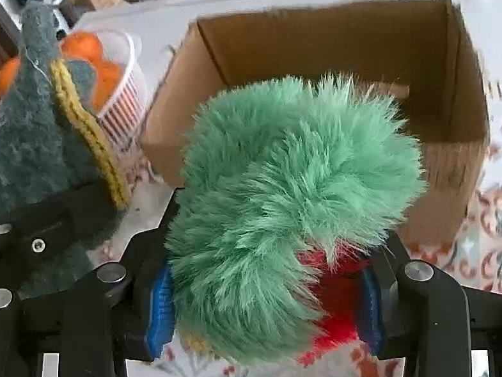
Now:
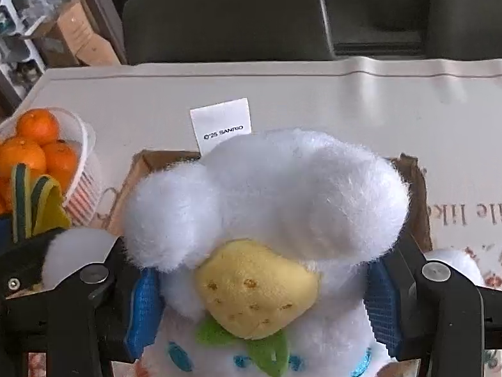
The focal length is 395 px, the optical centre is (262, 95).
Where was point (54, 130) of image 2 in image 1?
[98, 51]
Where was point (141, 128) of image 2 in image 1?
hidden
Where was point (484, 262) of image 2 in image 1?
out of view
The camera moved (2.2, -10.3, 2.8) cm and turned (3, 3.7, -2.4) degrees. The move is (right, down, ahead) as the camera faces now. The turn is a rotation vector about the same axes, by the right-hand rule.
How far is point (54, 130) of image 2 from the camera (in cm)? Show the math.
Match in image 1: (98, 51)
Lens distortion: too large to triangulate
Depth by eye ≈ 52.8 cm
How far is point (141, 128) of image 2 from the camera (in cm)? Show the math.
Match in image 1: hidden, so can't triangulate
Depth by eye ≈ 58.0 cm
